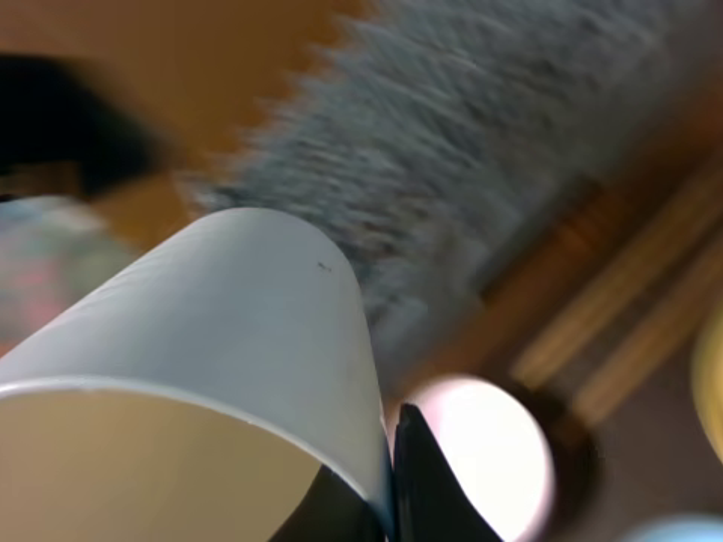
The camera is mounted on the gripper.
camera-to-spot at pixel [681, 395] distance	31.8 cm
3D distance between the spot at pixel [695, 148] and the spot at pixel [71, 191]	45.1 cm
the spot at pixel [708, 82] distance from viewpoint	40.5 cm
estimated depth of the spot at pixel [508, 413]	34.2 cm
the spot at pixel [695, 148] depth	39.6 cm
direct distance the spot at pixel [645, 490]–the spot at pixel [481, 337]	16.9 cm
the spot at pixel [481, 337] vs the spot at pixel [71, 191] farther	the spot at pixel [481, 337]
